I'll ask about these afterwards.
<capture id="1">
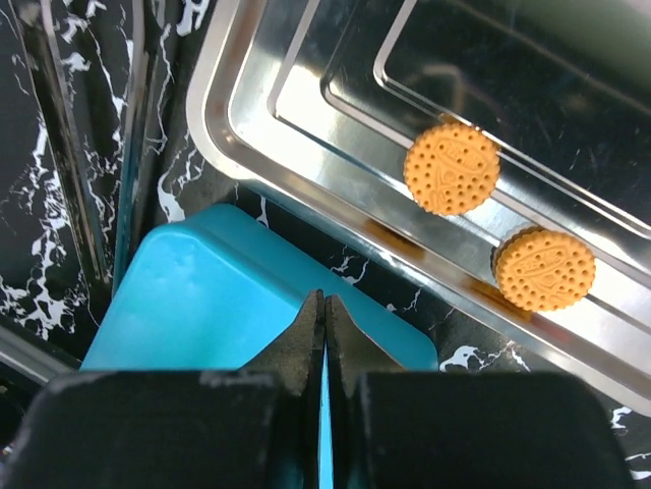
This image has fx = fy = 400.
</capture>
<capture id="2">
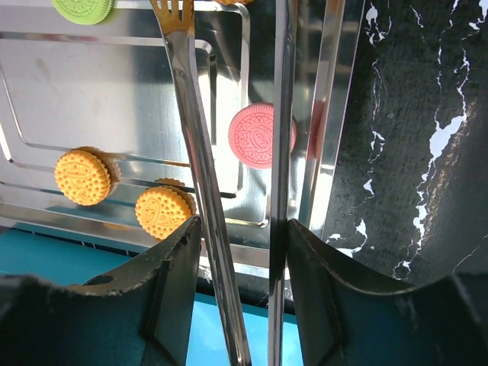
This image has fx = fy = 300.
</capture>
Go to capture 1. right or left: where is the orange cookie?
Right
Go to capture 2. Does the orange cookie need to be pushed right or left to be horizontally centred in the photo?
Right
